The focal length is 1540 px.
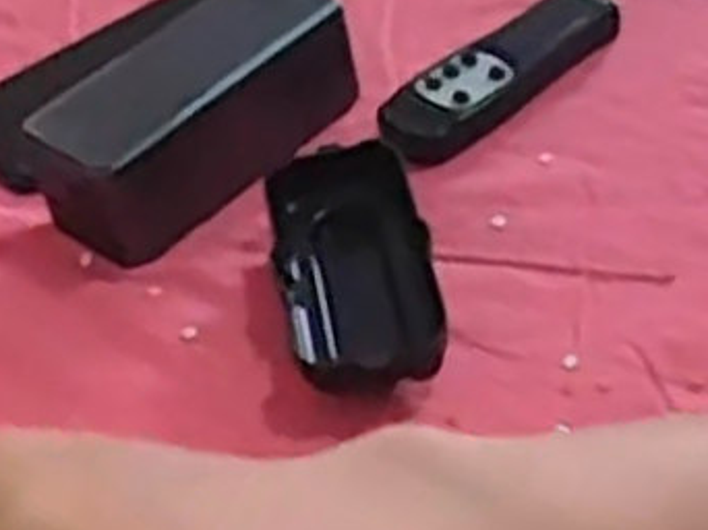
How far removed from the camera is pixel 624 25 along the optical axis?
65.9cm

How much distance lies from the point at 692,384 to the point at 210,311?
0.569ft

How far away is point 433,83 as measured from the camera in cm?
62.1

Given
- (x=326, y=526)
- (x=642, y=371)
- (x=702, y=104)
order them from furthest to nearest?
(x=702, y=104), (x=642, y=371), (x=326, y=526)

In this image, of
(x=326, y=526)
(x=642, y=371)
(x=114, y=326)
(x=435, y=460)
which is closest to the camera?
(x=326, y=526)

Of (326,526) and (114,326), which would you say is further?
(114,326)

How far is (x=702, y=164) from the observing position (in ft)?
1.924

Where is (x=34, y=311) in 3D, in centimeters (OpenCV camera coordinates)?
(-11.7, 1.7, 56.9)

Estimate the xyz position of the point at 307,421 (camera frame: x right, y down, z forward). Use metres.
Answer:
(-0.015, 0.051, 0.508)

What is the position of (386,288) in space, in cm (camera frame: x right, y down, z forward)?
(1.1, 0.8, 53.6)

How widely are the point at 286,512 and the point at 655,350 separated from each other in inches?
12.58

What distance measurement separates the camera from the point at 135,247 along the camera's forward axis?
587mm

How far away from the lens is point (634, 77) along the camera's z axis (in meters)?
0.630

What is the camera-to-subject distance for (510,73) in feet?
2.033

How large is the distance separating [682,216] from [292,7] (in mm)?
176

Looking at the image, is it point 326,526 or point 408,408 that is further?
point 408,408

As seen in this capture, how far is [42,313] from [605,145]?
0.736ft

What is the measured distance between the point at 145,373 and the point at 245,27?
0.151m

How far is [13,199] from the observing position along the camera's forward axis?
2.033 feet

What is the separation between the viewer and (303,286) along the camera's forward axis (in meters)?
0.554

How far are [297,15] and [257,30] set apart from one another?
1.7cm

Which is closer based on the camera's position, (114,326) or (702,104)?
(114,326)

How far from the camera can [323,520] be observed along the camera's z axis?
0.695 ft
